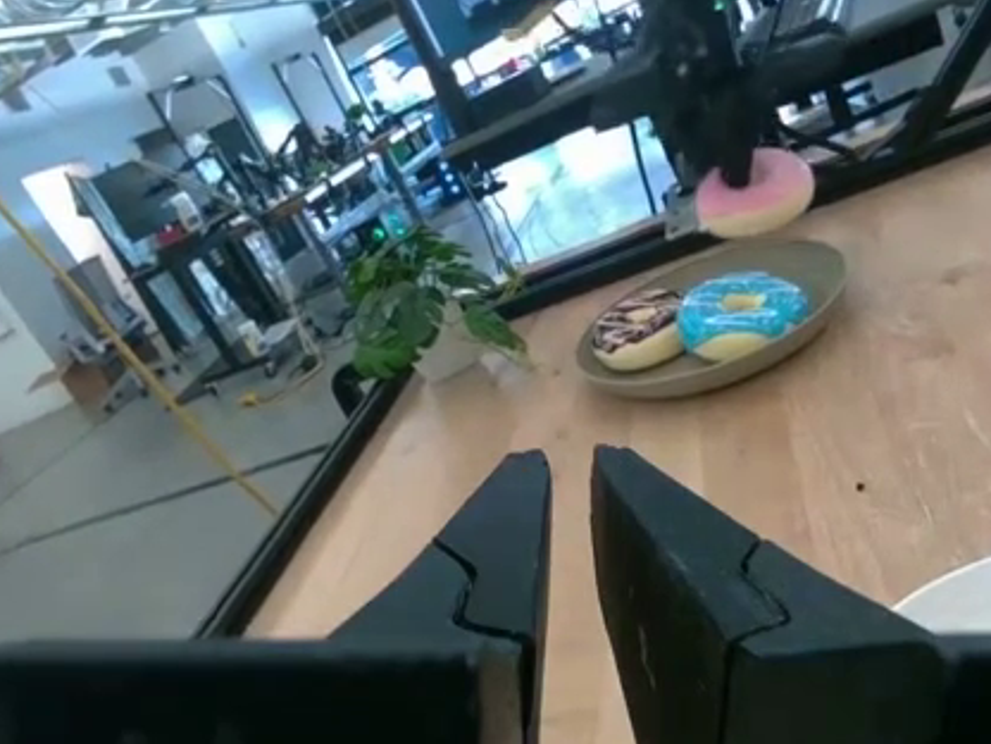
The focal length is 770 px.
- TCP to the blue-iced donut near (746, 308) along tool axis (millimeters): 372
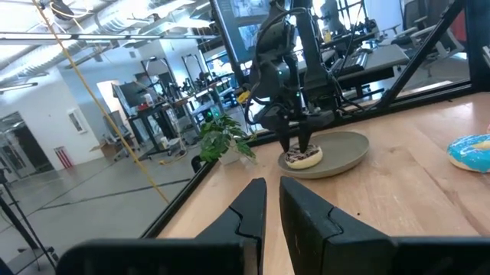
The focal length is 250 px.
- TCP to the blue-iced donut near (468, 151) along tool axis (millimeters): 236
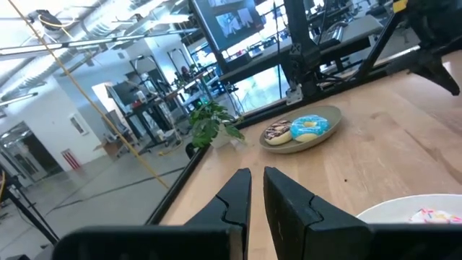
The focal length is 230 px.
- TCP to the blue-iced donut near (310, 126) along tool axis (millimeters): 374
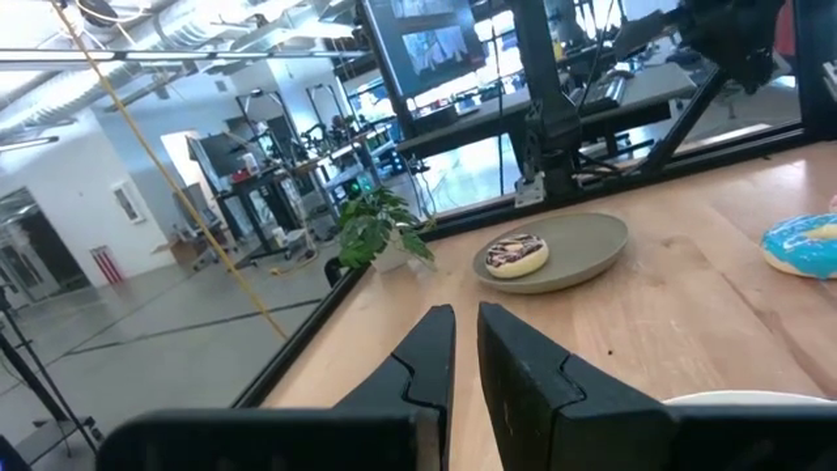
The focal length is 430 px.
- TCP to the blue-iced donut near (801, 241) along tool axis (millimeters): 241
